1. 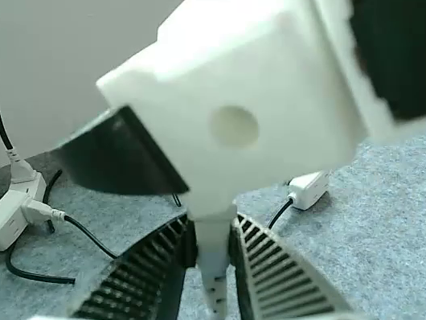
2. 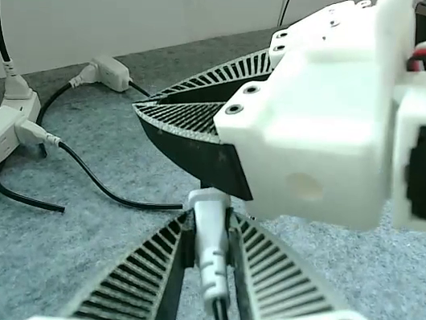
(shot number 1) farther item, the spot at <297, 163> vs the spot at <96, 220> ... spot at <96, 220>
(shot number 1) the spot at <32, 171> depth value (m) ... 0.38
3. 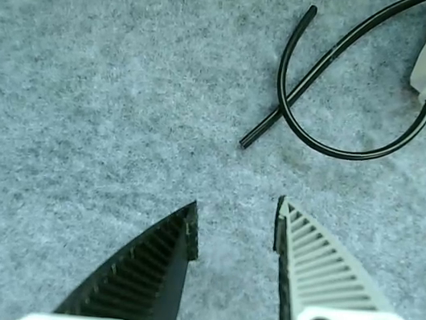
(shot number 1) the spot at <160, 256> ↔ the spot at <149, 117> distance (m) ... 0.04
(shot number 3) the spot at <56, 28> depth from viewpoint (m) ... 0.15
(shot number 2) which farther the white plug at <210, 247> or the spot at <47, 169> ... spot at <47, 169>
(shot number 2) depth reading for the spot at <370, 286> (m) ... 0.28
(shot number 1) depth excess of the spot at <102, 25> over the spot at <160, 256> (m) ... 0.37
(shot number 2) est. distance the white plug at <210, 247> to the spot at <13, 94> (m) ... 0.39
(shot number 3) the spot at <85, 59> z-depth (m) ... 0.15
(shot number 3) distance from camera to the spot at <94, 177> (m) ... 0.14
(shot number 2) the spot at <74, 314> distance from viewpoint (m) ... 0.08
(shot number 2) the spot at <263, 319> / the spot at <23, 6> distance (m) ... 0.43
